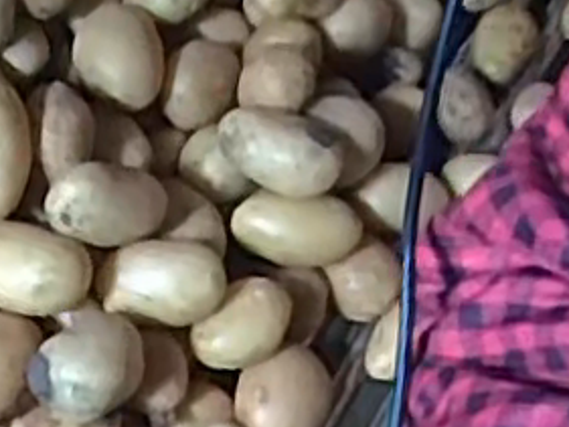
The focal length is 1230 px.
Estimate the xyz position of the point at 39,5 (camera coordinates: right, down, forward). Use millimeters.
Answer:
(-122, -104, 602)

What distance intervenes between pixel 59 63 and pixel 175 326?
16.2 cm

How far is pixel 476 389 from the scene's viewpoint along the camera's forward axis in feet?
1.159

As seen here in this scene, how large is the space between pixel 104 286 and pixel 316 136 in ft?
0.401

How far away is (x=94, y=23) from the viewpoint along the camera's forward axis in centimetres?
60.1

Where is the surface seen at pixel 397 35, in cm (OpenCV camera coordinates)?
(6.4, -10.1, 71.0)

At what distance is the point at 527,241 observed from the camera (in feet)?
1.212

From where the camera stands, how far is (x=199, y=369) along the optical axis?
578 mm

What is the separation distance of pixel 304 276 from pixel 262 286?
37 millimetres

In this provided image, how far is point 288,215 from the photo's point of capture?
587 mm

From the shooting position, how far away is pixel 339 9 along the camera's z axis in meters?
0.663

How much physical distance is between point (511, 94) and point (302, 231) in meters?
0.182

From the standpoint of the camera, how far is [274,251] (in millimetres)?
596

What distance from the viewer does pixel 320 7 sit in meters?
0.660

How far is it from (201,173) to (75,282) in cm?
11.5

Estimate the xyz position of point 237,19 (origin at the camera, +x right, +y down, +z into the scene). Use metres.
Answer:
(-0.026, -0.108, 0.681)

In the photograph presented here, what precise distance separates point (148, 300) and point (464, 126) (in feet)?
0.757

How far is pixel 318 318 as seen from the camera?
610 mm
